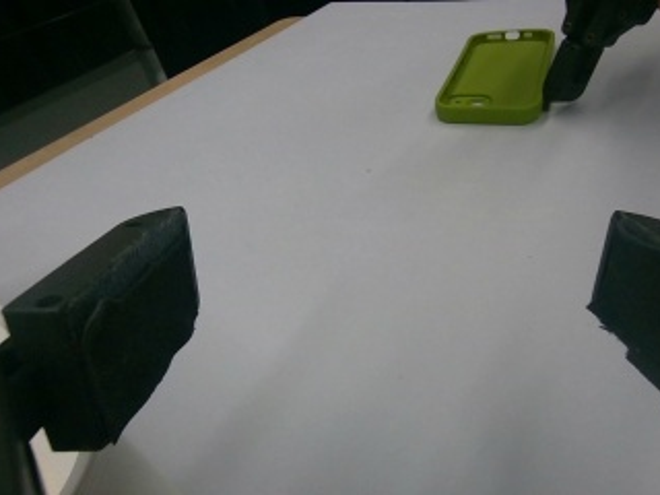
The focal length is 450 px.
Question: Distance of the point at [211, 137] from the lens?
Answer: Looking through the camera, the point at [211, 137] is about 39.4 centimeters away.

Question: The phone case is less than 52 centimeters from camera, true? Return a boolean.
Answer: True

